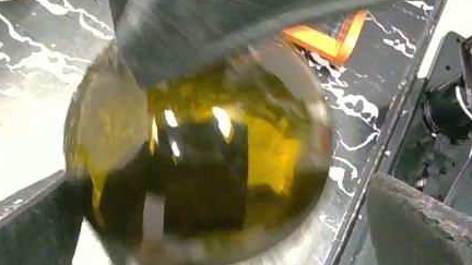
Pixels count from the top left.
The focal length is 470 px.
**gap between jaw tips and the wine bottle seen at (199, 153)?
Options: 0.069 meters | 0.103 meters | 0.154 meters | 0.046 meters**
0.046 meters

